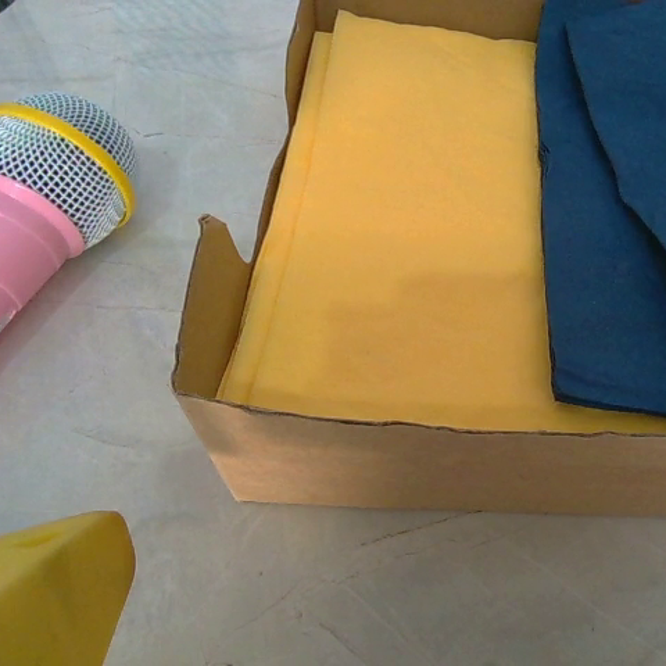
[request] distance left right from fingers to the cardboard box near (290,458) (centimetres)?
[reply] Roughly 2.4 cm left.
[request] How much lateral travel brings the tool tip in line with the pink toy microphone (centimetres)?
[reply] About 11.1 cm left.
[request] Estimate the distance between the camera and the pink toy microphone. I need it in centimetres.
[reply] Looks like 17.1 cm.
